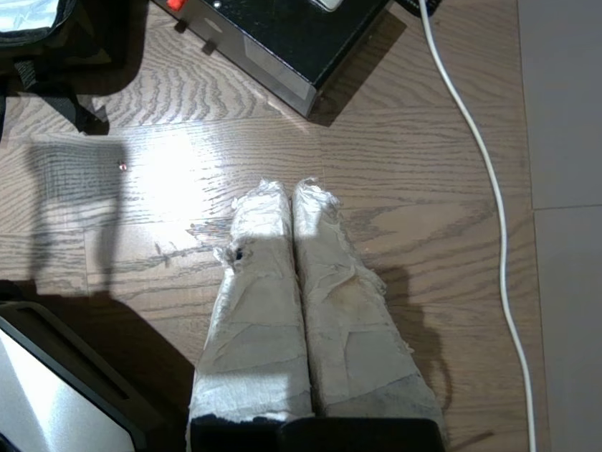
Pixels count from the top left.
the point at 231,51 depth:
56.9 cm.
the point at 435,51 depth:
63.9 cm.
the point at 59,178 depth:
59.7 cm.
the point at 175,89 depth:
61.1 cm.
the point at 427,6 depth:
63.2 cm.
